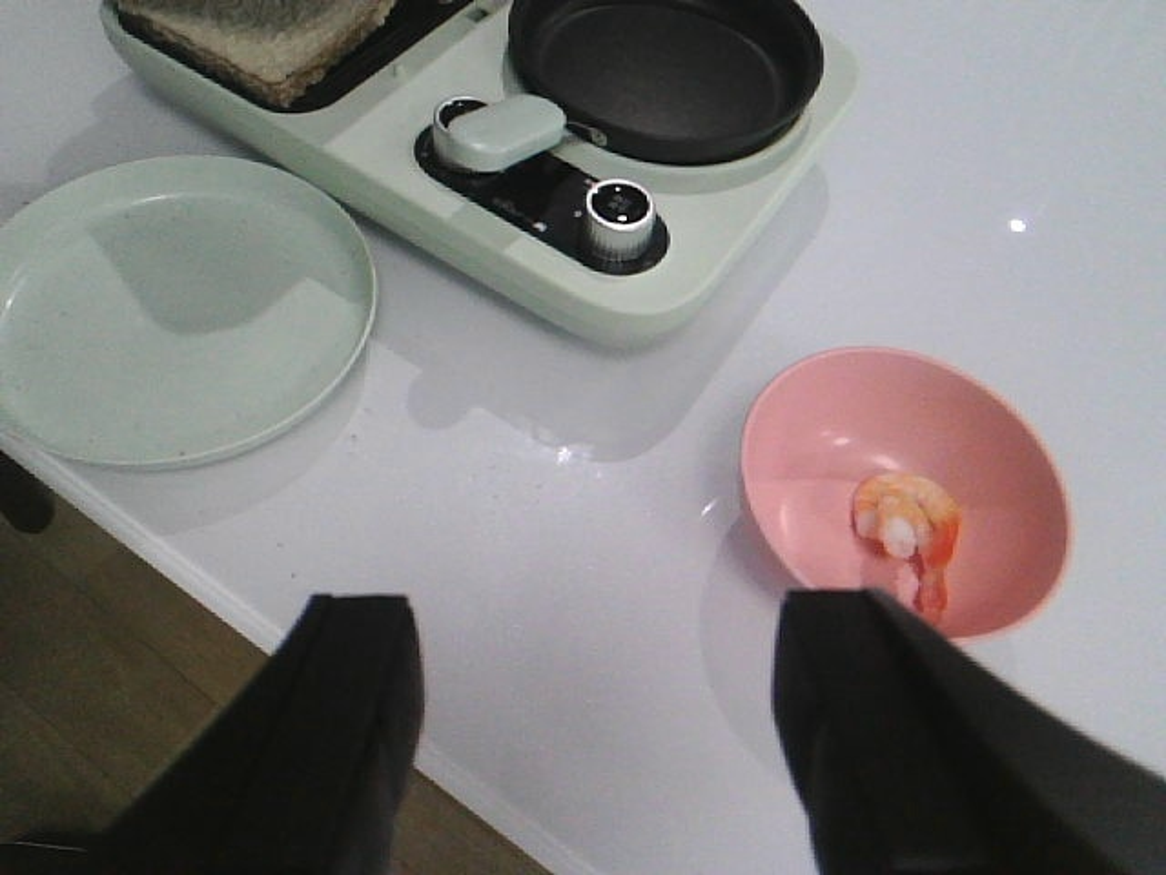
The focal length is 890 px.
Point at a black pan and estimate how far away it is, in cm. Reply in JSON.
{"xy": [669, 81], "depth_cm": 48.2}
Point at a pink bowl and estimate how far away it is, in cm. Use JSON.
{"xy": [851, 414], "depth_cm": 40.8}
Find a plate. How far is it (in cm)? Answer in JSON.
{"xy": [188, 299], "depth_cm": 43.7}
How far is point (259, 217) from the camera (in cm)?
46.7
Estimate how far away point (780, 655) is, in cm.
11.3
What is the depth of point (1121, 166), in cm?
57.1
